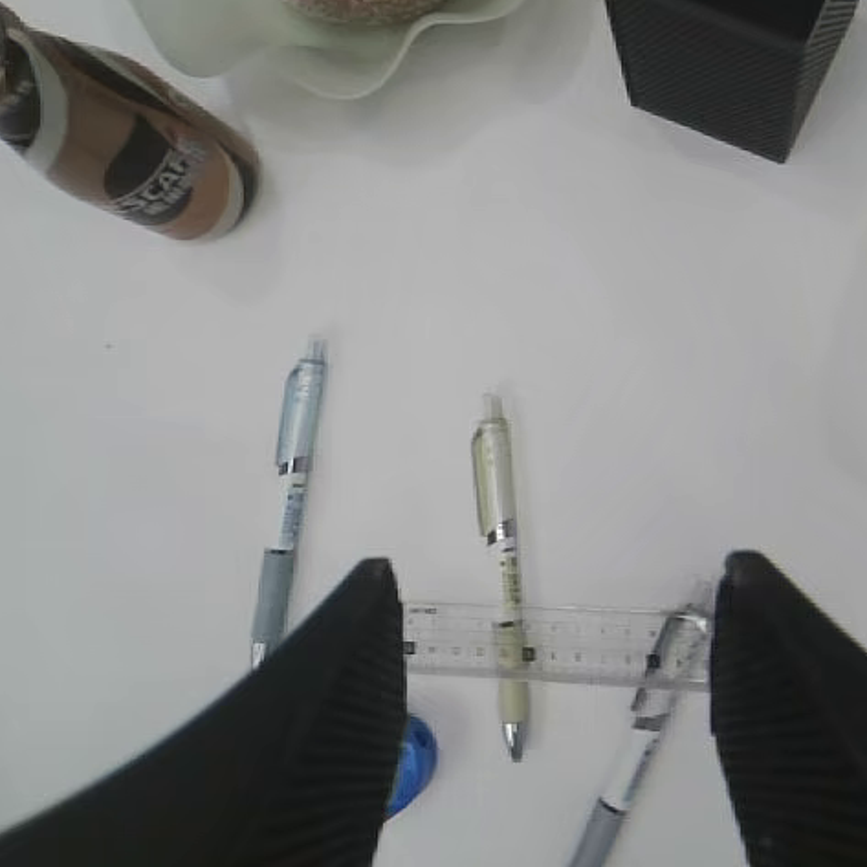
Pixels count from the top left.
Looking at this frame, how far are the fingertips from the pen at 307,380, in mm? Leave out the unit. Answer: 297
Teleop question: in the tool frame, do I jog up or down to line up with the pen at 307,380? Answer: down
